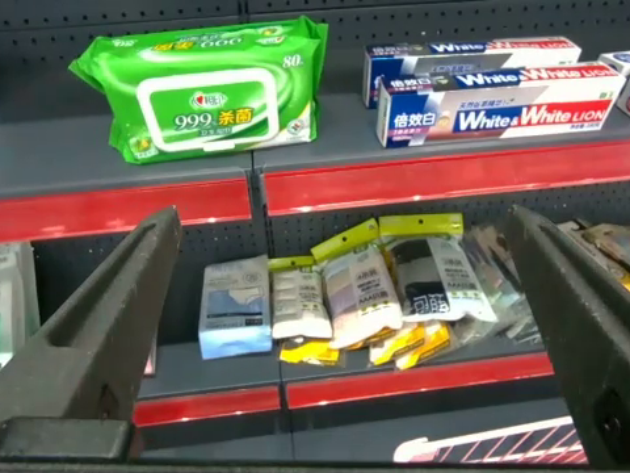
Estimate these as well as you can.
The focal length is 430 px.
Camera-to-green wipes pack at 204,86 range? approximately 36.8 cm
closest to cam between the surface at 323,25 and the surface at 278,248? the surface at 323,25
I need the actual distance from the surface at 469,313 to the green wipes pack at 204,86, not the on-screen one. approximately 60.7 cm
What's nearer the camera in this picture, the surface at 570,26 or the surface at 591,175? the surface at 591,175
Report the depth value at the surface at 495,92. approximately 42.6 cm
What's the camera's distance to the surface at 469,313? approximately 76.7 cm
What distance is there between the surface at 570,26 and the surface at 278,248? approximately 64.0 cm
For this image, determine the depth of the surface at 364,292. approximately 79.8 cm
